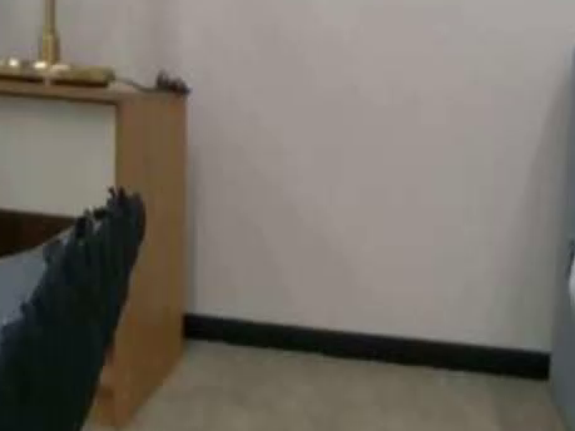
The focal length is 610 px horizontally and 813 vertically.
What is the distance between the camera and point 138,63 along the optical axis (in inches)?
56.49

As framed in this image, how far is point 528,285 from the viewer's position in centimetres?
132.2

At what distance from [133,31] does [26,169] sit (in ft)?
1.499

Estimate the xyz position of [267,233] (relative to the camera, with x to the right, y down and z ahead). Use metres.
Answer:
(-0.042, 0.032, 1.415)

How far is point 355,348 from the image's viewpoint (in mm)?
1402

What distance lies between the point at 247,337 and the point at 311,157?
0.351 meters

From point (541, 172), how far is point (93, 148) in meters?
0.917

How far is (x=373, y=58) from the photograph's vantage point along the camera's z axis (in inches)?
52.81

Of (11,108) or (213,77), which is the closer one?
(11,108)

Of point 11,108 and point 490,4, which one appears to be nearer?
point 11,108

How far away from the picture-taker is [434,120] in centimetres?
132.9

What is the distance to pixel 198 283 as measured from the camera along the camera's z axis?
1451 mm

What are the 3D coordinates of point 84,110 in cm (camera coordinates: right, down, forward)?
(-33.1, -12.9, 103.6)

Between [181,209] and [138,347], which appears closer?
[138,347]

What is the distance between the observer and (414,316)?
1372 millimetres

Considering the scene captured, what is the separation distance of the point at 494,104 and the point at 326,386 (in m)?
0.586

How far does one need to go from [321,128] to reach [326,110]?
0.032 meters

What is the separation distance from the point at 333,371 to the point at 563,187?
0.592 metres

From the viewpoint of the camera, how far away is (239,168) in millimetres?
1414

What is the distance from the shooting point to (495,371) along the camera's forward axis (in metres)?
1.352

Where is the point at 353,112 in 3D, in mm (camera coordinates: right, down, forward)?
(152, -174, 1359)
